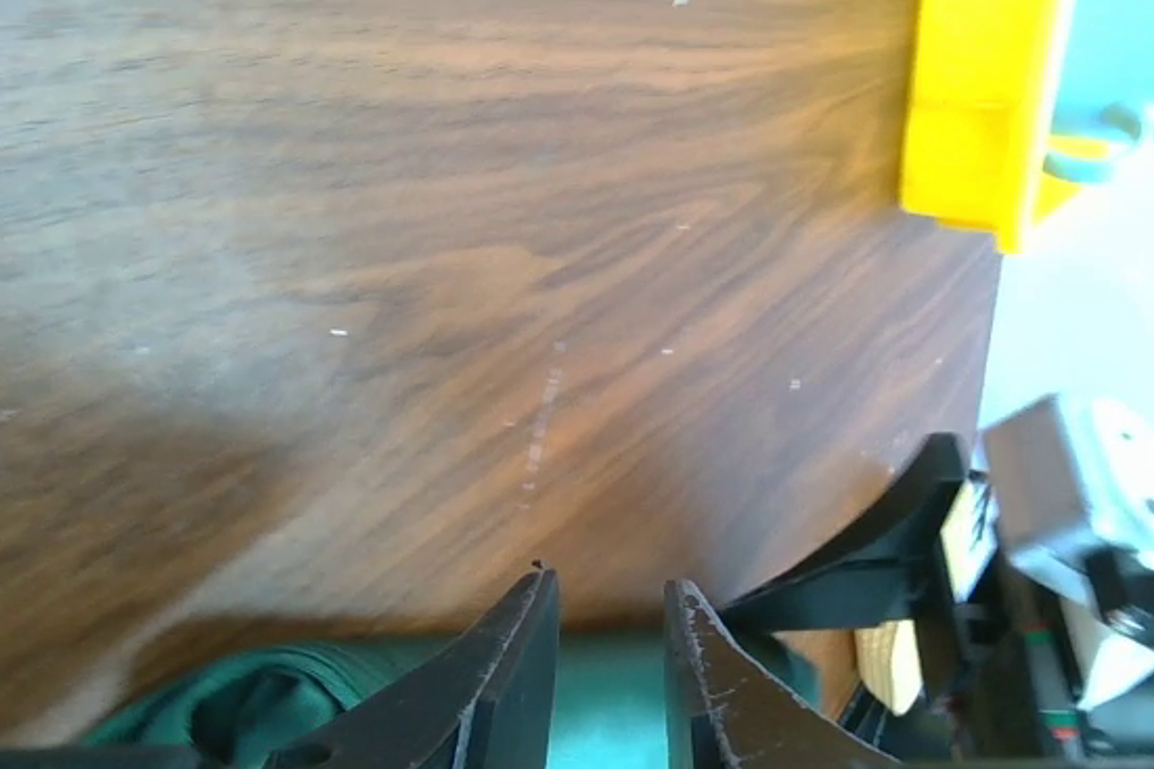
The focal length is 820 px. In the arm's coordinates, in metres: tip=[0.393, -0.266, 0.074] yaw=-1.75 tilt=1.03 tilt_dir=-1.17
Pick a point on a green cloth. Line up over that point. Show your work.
Green cloth: at (243, 707)
Spot straight below the gripper: (400, 513)
Offset right in the image ≈ -0.045 m
Offset up in the image ≈ -0.021 m
Image right, in the arm's axes = (cos(yaw), sin(yaw)) = (cos(-1.75), sin(-1.75)) = (-0.178, -0.984)
Image up, in the arm's axes = (-sin(yaw), cos(yaw)) = (0.984, -0.178)
Move = offset right × image right + offset up × image up = -0.045 × (-0.178, -0.984) + (-0.021) × (0.984, -0.178) = (-0.013, 0.048) m
Goal = tip + move = (0.393, -0.266) + (-0.013, 0.048) = (0.380, -0.218) m
Distance to move = √((-0.013)² + 0.048²) = 0.050 m
Already lined up (within 0.02 m)? 0.050 ≥ 0.02, so no
